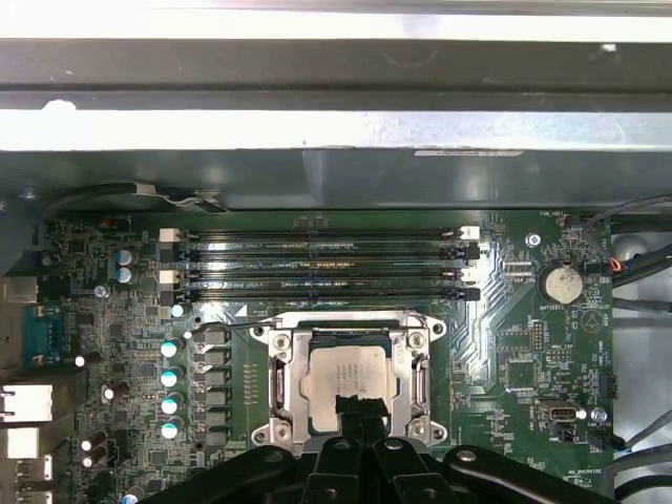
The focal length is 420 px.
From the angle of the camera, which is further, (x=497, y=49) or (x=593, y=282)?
(x=593, y=282)

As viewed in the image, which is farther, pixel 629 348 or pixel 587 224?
pixel 629 348

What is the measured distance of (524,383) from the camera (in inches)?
8.80

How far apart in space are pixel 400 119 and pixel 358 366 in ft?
0.53

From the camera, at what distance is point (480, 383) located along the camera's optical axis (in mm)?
223

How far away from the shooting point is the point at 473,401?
0.22 m

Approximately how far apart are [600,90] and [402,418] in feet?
0.59

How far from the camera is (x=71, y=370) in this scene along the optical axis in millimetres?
210

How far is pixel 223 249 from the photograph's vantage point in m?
0.22

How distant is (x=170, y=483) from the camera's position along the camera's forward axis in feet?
0.72

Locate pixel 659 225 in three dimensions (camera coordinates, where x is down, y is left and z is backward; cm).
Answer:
(-1.9, -18.9, -23.9)

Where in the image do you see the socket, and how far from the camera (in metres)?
(351, 380), 0.213 metres

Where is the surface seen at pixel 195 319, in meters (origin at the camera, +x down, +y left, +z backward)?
(0.033, 0.074, -0.220)

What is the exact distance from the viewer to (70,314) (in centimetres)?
21.8

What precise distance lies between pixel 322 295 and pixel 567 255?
13.5cm

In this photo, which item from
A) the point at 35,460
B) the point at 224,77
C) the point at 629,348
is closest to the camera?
the point at 224,77

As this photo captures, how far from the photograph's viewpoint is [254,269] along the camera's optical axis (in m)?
0.22

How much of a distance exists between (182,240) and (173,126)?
146 millimetres
